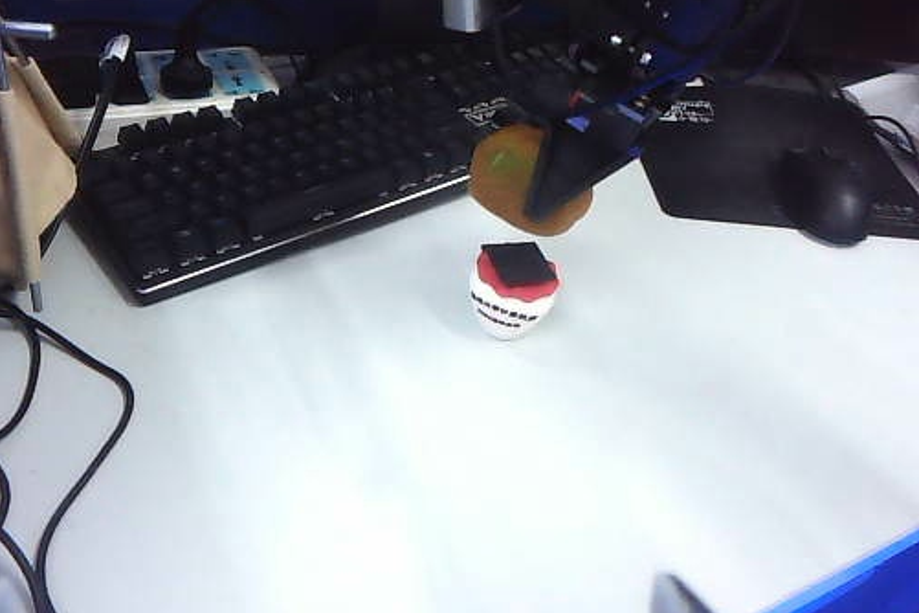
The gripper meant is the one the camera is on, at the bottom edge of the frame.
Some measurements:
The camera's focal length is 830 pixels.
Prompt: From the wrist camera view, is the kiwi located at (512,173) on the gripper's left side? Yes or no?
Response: no

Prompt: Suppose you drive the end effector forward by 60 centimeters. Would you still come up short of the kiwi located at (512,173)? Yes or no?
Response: no

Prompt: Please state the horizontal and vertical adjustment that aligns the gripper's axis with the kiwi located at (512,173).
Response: right 6.0 centimeters and down 9.4 centimeters

